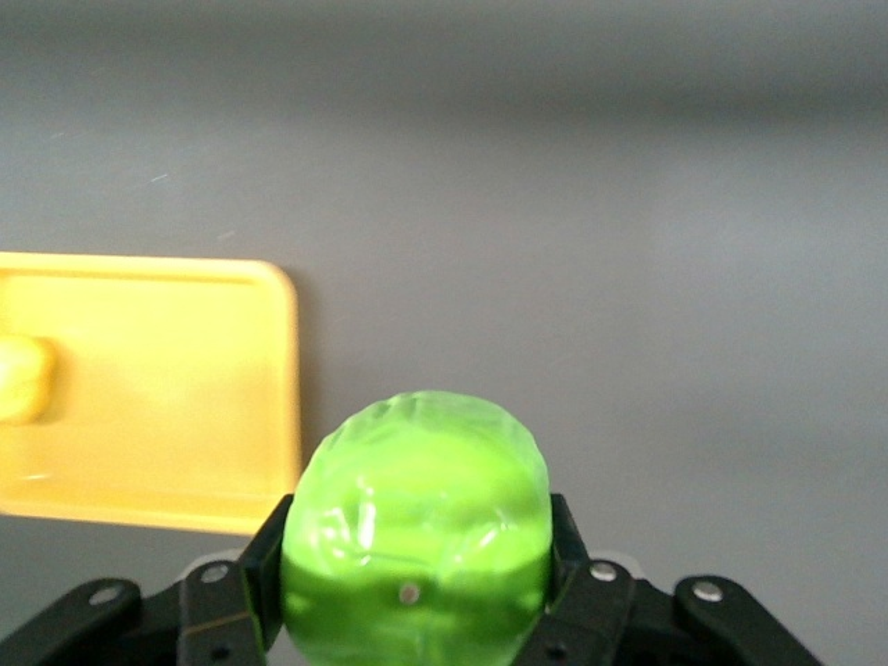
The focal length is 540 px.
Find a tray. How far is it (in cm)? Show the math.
Position in the image: (165, 401)
Endpoints: (26, 390), (298, 399)
Size in pixels = √((298 - 26)² + (399 - 390)²) = 272 px
Physical size ≈ 25.7 cm
Depth = focal length × physical size / size in pixels = 540 × 25.7 / 272 = 51.0 cm
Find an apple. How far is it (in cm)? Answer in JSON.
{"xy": [416, 534], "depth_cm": 11.1}
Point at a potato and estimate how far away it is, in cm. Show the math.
Position in the image: (21, 379)
Endpoints: (28, 337), (28, 422)
Size in pixels = 422 - 337 = 85 px
Physical size ≈ 8.2 cm
Depth = focal length × physical size / size in pixels = 540 × 8.2 / 85 = 52.1 cm
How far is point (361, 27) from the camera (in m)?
0.46
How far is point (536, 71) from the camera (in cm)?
45.5
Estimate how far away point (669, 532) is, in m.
0.51
